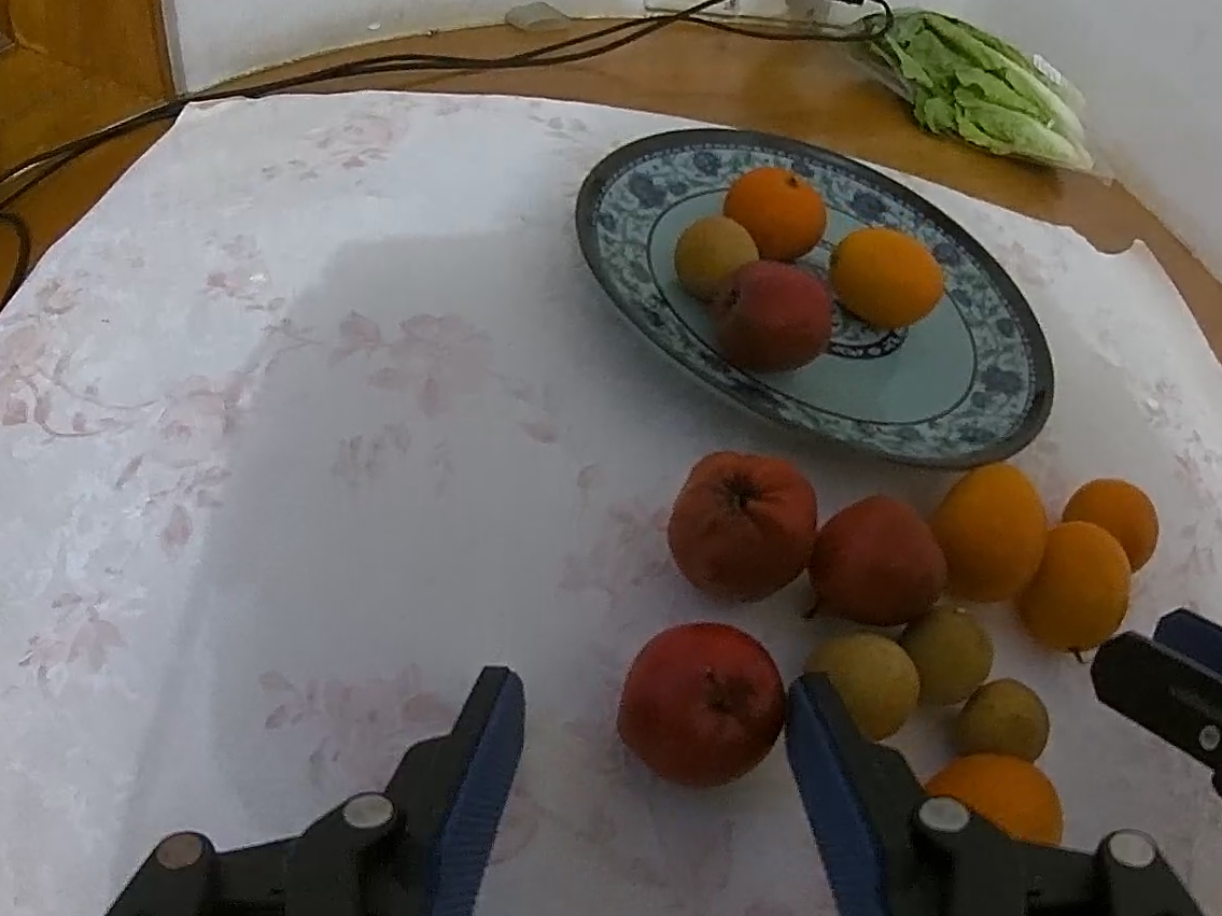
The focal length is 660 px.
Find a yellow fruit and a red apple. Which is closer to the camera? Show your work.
Yellow fruit: at (888, 278), depth ≈ 19.4 cm
Red apple: at (703, 691), depth ≈ 10.9 cm
Compare the depths: 10.9 < 19.4
Closer: red apple
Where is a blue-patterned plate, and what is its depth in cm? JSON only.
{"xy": [954, 390], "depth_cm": 20.0}
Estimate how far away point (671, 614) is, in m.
0.145
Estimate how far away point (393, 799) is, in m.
0.080
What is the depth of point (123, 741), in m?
0.101
